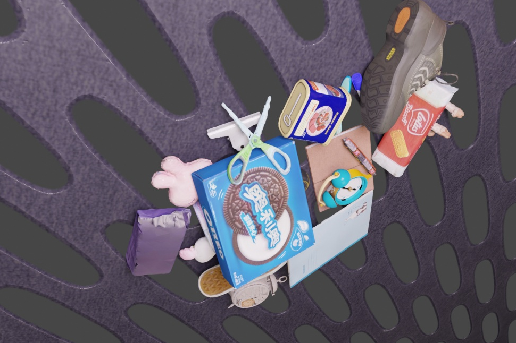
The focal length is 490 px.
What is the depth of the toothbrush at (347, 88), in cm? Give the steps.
Edge pixels: (348, 75), (335, 135)
True span across the view ~ 11.8 cm
Span in the image = sqrt((348 - 335)**2 + (135 - 75)**2) = 61 px
Depth = focal length * true span / span in the image = 490 * 11.8 / 61 = 94.8 cm
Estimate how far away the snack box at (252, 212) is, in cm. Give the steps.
Edge pixels: (227, 157), (264, 273)
True span across the view ~ 23.2 cm
Span in the image = sqrt((264 - 227)**2 + (273 - 157)**2) = 122 px
Depth = focal length * true span / span in the image = 490 * 23.2 / 122 = 93.2 cm
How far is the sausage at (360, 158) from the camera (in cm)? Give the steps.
Edge pixels: (344, 138), (375, 174)
True span across the view ~ 10.1 cm
Span in the image = sqrt((375 - 344)**2 + (174 - 138)**2) = 48 px
Depth = focal length * true span / span in the image = 490 * 10.1 / 48 = 103.1 cm
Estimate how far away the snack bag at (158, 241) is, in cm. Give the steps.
Edge pixels: (158, 208), (158, 274)
True span across the view ~ 12.7 cm
Span in the image = 274 - 208 = 66 px
Depth = focal length * true span / span in the image = 490 * 12.7 / 66 = 94.3 cm
